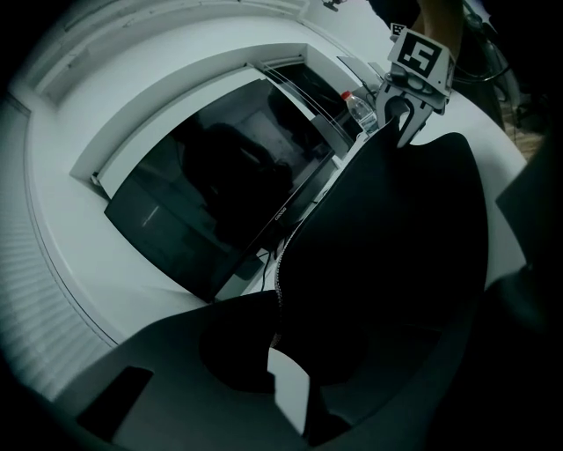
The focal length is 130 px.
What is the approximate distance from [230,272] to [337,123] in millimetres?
1317

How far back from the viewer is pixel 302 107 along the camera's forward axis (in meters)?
0.76

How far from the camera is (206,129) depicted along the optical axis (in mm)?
263

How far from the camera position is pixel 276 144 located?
0.34 m

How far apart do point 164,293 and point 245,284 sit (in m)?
0.34

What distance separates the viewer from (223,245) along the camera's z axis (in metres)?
0.31

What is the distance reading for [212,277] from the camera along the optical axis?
0.30 metres

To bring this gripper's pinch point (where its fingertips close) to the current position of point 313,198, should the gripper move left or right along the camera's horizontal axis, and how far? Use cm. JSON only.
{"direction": "right", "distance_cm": 13.1}

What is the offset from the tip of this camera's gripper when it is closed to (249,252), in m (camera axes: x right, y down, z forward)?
(-0.087, 0.015, 0.224)

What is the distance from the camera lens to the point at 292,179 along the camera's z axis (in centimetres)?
36.2

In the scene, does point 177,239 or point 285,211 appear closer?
point 177,239

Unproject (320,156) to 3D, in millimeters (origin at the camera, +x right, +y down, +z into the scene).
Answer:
(133, -227, 394)

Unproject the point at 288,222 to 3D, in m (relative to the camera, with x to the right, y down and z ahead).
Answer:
(0.033, -0.012, 0.486)

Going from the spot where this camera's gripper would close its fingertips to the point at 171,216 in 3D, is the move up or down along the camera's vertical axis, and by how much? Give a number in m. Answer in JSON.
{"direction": "up", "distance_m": 0.075}

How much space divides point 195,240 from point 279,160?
0.30 meters

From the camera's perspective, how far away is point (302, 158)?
0.37 m

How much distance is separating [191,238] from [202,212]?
6.6 cm

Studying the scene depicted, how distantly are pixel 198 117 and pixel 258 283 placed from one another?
0.52m

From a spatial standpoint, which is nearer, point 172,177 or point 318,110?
point 172,177

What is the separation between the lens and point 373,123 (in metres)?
0.29

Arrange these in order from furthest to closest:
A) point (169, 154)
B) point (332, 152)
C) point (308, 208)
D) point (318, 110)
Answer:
point (318, 110) > point (308, 208) > point (332, 152) > point (169, 154)

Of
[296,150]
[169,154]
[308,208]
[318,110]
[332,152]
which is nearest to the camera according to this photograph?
[169,154]

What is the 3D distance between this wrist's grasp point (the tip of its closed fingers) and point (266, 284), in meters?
0.30

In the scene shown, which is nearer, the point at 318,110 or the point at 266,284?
the point at 266,284

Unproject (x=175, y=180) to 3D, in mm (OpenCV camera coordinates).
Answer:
(-242, -106, 252)

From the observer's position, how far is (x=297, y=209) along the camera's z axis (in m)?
0.50

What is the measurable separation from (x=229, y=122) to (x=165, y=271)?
40.9 cm
